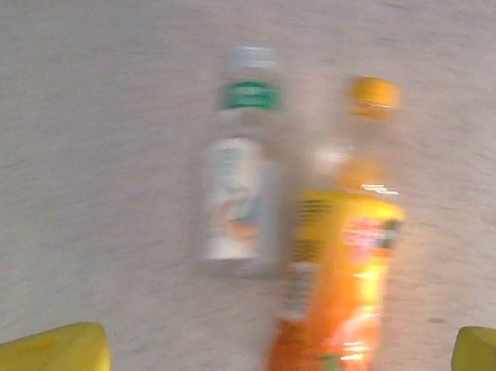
> Wiping the photo from its left edge toward its right edge, which gets reached sooner, the orange plastic bottle near <348, 217> or the white label near <241, 212>?
1: the orange plastic bottle 2: the white label
2
> Which side should I shove the orange plastic bottle near <348, 217> from, right or left, so it slides out of the frame across the closer side edge?
1: left 2: right
1
